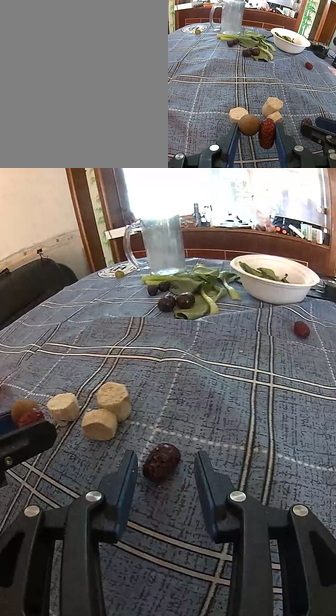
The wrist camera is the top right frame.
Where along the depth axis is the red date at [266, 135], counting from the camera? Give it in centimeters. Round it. 11 centimeters or so.
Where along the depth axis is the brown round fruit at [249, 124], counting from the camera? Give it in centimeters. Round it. 11 centimeters or so.
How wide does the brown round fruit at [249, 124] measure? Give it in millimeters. About 21 millimeters.
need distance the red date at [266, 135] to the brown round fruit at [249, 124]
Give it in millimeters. Roughly 19 millimeters in a straight line.
